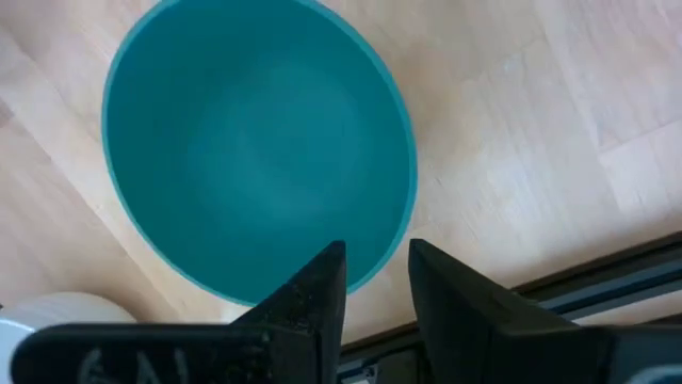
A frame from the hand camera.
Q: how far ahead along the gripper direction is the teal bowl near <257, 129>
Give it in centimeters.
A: 11.7
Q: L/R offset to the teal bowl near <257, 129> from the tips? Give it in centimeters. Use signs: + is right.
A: -6.5
